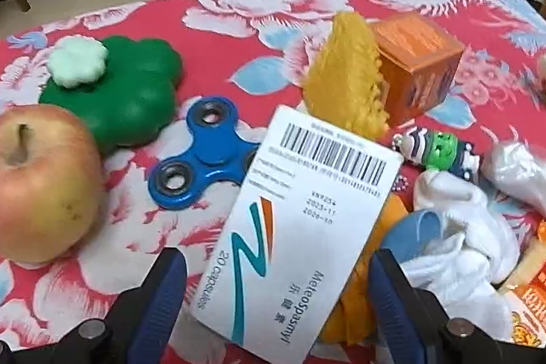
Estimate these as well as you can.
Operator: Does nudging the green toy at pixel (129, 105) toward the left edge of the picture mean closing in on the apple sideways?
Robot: yes
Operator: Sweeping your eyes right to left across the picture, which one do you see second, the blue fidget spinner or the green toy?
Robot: the green toy
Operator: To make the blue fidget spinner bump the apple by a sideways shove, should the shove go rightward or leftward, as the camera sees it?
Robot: leftward
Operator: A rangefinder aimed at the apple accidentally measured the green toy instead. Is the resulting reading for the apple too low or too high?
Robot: too high
